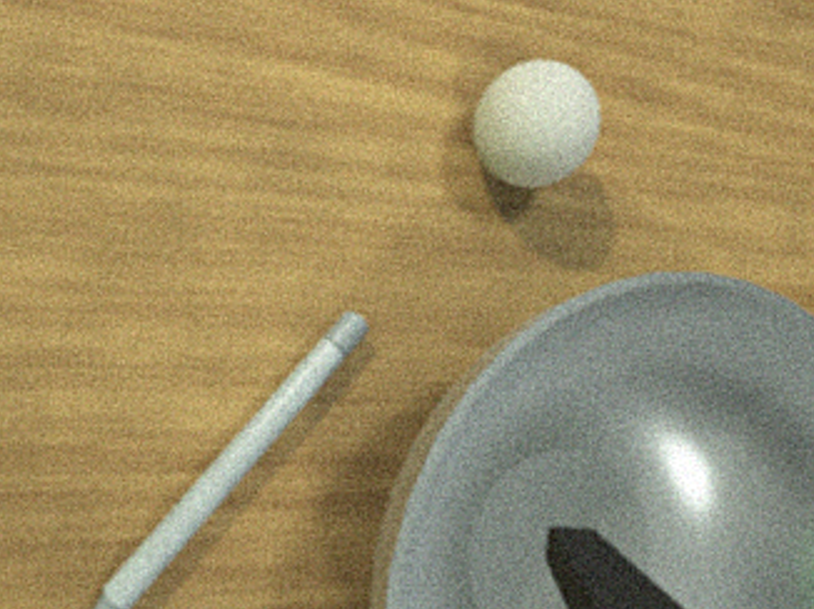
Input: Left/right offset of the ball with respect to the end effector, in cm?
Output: right 7.4
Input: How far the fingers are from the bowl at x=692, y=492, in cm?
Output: 20.4
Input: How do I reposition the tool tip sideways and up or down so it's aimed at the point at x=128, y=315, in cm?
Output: left 4.8, up 0.5
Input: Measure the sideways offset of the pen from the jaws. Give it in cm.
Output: left 1.9
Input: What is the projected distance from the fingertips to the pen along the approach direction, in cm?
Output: 8.2
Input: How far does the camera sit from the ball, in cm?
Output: 20.2
